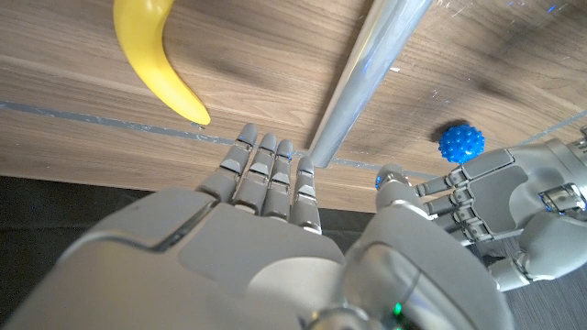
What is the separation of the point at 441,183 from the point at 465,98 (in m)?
0.120

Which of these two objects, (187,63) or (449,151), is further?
(449,151)

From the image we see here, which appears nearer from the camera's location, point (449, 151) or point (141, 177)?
point (449, 151)

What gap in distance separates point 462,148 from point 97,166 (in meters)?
0.656

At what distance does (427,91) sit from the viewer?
0.918 ft

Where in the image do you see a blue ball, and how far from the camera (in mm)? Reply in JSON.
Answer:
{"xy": [459, 141], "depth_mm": 321}

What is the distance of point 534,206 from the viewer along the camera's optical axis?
212 millimetres

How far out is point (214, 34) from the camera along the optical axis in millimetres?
211

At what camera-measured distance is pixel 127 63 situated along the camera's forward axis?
234mm

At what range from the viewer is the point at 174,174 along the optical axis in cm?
43.7

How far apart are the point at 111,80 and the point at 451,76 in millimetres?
426

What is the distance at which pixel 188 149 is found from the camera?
0.369 m

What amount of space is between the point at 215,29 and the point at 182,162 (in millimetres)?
267

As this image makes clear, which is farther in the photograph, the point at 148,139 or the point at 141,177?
the point at 141,177

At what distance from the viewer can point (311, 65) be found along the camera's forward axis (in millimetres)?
243

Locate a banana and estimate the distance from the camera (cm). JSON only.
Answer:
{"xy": [157, 59], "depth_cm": 20.5}

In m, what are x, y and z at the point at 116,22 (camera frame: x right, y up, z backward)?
(-0.156, 0.120, -0.176)

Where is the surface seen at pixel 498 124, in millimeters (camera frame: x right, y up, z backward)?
(337, 74, -340)

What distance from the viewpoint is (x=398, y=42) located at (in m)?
0.188
